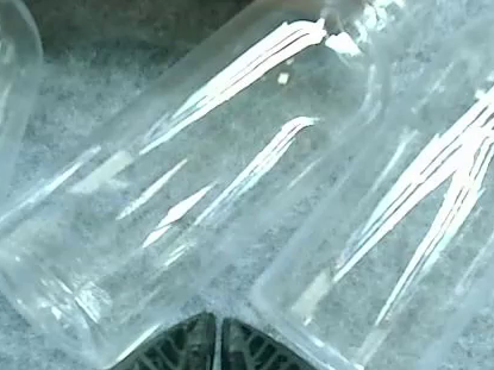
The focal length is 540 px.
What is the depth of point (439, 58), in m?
0.15
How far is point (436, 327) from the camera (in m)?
0.14
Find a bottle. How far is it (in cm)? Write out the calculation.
Pixel: (102, 249)
Endpoints: (160, 77), (269, 208)
Size in the image = sqrt((269 - 160)**2 + (208 - 77)**2) = 170 px
Actual size ~ 4.7 cm
Depth = focal length * actual size / size in the image = 540 * 4.7 / 170 = 14.9 cm
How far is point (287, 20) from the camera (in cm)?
15.1
